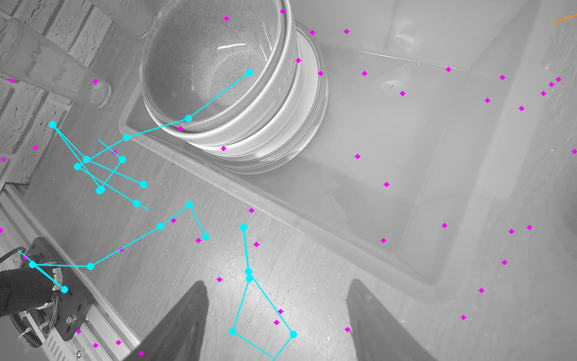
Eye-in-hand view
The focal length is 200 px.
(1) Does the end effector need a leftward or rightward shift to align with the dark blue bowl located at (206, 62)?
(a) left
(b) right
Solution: a
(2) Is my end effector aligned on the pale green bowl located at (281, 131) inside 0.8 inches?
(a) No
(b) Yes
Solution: a
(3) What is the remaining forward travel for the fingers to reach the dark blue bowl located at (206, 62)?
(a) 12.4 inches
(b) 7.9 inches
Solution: b
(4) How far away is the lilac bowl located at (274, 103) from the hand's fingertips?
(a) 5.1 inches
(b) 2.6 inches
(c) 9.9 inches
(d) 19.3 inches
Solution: a
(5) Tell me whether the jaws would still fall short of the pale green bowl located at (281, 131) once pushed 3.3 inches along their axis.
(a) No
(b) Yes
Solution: b
